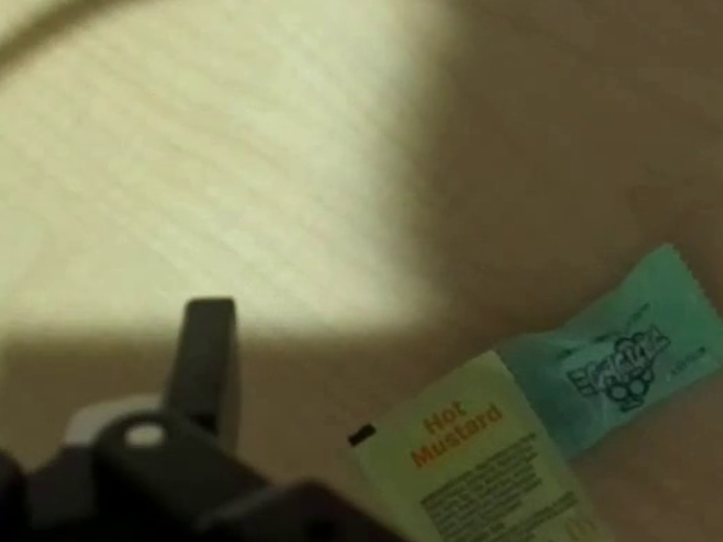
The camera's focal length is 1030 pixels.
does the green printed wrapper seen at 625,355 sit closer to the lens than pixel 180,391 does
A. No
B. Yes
A. No
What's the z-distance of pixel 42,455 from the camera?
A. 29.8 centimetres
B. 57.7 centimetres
A. 29.8 centimetres
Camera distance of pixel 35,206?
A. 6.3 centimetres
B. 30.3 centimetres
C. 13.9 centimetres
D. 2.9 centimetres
B. 30.3 centimetres
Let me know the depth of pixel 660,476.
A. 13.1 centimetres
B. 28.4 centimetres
B. 28.4 centimetres
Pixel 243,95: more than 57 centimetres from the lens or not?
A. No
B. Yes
A. No
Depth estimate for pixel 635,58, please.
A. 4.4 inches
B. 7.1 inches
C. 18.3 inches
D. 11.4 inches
D. 11.4 inches
